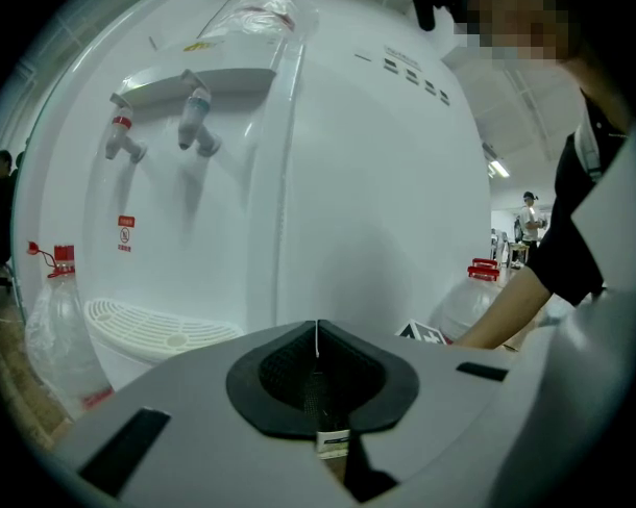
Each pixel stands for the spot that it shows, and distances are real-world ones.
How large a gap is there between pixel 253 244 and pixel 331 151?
416mm

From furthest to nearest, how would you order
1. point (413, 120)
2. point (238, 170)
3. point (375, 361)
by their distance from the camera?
point (413, 120) > point (238, 170) > point (375, 361)

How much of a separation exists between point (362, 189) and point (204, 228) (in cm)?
42.2

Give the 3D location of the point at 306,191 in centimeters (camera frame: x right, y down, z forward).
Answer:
(-3.2, -16.9, 40.2)

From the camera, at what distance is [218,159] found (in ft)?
0.440

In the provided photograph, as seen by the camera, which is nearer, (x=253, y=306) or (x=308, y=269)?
(x=253, y=306)

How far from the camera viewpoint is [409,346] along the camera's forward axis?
0.071 m

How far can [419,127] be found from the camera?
47.7 cm

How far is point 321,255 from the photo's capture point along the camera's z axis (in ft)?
1.400

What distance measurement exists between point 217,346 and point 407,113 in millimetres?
843

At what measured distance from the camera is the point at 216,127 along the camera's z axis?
127 mm

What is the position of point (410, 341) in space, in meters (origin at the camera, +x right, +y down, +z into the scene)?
(0.051, 0.049, 0.075)

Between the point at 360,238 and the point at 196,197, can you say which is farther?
the point at 360,238

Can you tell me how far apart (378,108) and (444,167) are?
1.213 ft

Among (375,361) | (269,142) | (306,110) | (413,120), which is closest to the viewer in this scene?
(375,361)

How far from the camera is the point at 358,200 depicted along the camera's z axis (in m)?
0.437

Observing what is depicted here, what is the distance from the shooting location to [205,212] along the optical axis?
0.134m

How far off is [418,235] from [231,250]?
0.570m

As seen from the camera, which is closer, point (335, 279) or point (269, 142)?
point (269, 142)

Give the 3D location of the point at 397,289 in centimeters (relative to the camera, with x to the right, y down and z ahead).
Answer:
(27.1, 12.3, 49.9)

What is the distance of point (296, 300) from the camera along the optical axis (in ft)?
1.386

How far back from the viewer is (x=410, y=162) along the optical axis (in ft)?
1.551
